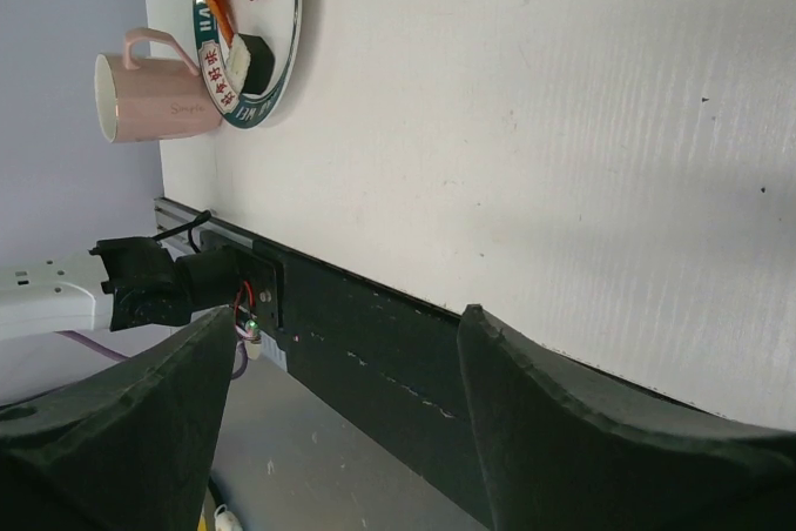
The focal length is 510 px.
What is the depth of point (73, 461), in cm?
6.2
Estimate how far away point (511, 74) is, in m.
0.255
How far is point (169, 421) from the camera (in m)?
0.094
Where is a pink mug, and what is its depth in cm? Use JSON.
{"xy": [155, 105], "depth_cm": 47.5}
